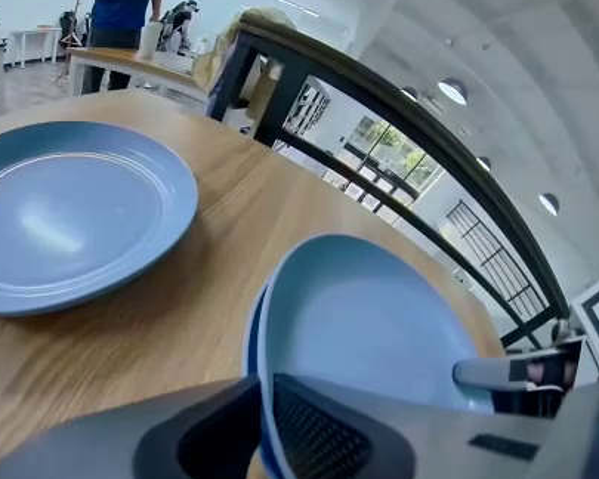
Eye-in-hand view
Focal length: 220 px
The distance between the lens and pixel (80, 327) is 0.086m.
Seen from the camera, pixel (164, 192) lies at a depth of 0.193m.
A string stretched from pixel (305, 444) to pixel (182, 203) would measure 0.190m.
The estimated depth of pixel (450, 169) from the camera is 0.548m.
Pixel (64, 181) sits 0.141m from the camera.
